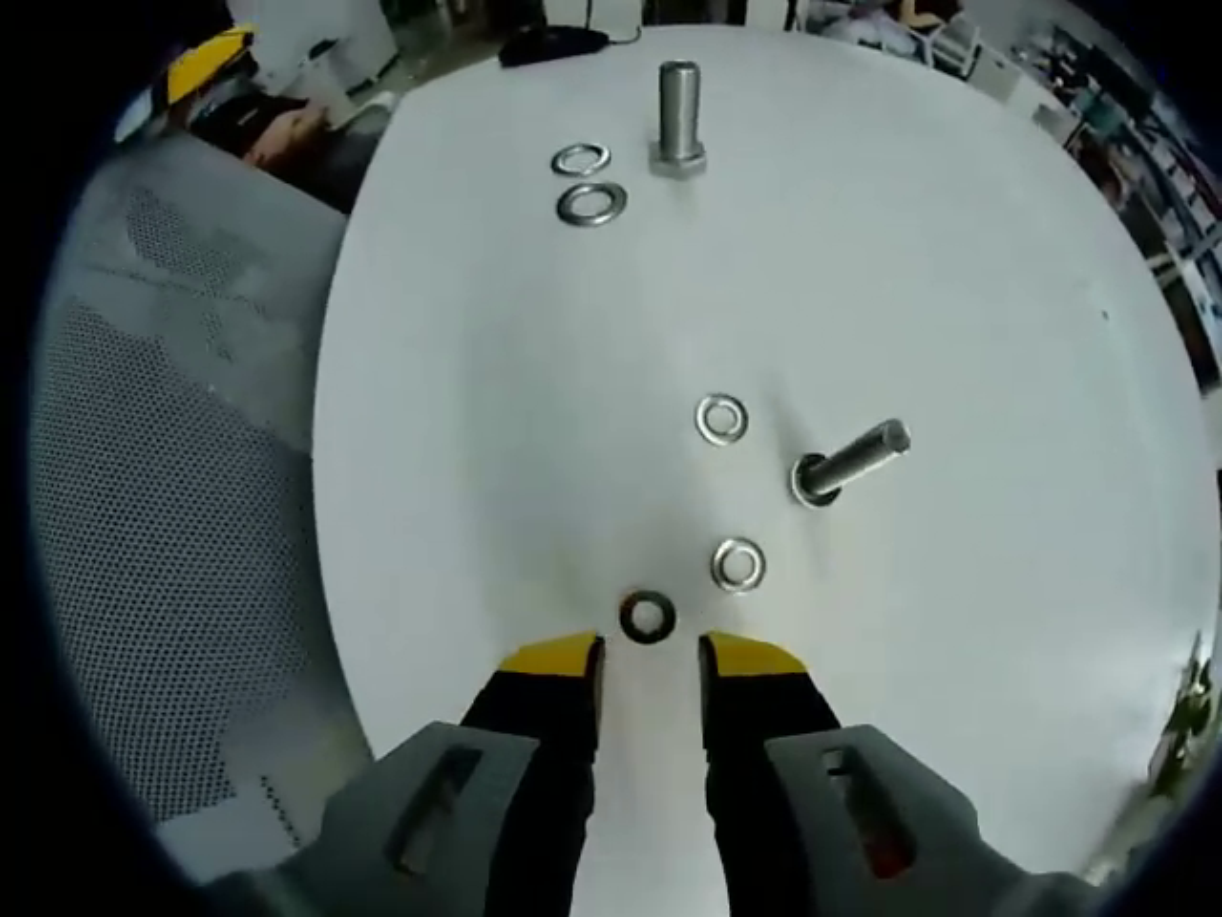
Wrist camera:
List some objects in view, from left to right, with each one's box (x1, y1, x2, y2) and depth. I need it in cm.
silver metal washer: [552, 143, 611, 178]; 18.8 cm
silver metal washer: [556, 181, 628, 227]; 17.8 cm
silver metal washer: [695, 394, 748, 447]; 14.7 cm
silver metal washer: [710, 537, 766, 594]; 13.5 cm
silver metal bolt: [790, 418, 911, 506]; 12.3 cm

